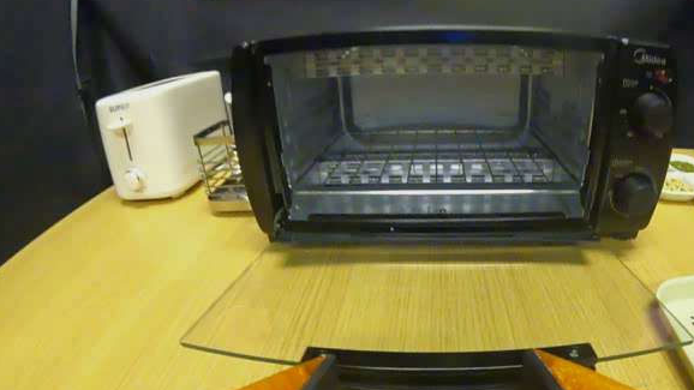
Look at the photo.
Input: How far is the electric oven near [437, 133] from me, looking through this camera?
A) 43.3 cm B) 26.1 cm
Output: A
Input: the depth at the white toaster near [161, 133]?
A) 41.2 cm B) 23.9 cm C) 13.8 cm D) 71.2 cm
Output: A
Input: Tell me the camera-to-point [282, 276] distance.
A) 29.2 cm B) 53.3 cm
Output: A
